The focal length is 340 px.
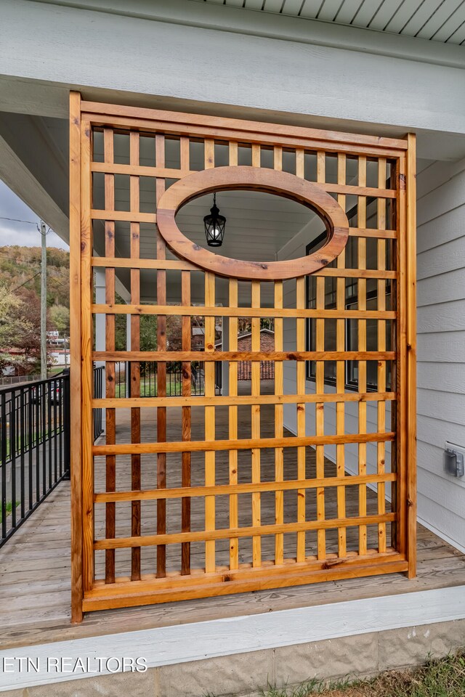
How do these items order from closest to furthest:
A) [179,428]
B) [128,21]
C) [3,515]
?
[128,21] → [3,515] → [179,428]

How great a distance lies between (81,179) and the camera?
4.87ft

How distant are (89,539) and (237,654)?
0.83m

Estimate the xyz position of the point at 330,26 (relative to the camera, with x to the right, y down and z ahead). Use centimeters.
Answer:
(46, -152, 159)

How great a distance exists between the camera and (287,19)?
1.55 meters

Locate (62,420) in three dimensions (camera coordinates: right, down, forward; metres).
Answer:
(-1.55, 0.65, 3.08)

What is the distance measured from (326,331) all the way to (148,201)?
2287 mm

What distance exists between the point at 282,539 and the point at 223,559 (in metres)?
0.39

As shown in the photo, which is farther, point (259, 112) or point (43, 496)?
point (43, 496)

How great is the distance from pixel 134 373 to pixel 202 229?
299 cm

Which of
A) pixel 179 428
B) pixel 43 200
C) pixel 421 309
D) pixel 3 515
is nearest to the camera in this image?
pixel 3 515

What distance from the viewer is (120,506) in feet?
8.25

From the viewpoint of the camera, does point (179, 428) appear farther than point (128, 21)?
Yes

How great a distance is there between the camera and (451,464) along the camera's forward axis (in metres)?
1.97

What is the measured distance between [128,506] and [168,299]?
6523 millimetres

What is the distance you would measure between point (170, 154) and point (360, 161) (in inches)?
56.7

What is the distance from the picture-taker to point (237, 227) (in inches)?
160

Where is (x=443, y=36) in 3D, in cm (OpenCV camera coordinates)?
(104, -153, 166)

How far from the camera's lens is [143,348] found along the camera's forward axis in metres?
17.8

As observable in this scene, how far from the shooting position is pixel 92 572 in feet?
4.91

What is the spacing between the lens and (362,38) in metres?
1.62

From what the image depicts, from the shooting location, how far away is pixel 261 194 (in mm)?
3117

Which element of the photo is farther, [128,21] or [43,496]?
[43,496]
